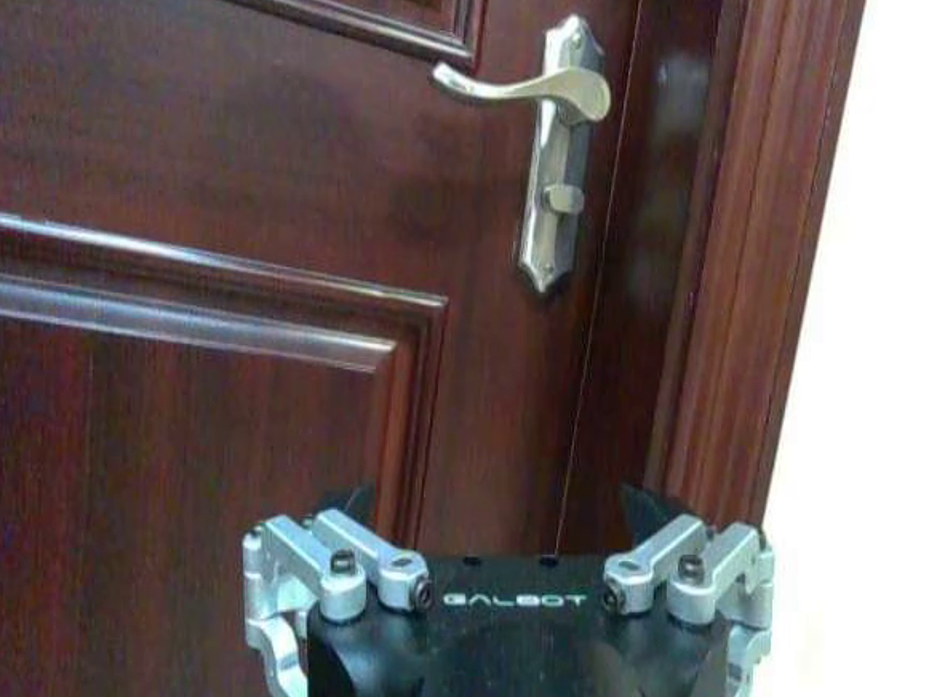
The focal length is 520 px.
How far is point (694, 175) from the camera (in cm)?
32.2
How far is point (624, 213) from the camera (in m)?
0.392
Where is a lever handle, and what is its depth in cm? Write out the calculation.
Pixel: (581, 93)
Edge pixels: (446, 92), (609, 97)
Size in the image = √((609 - 446)² + (97 - 92)²) = 163 px
Physical size ≈ 11.2 cm
Distance = focal length · physical size / size in the image = 520 · 11.2 / 163 = 35.7 cm
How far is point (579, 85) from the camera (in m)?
0.343
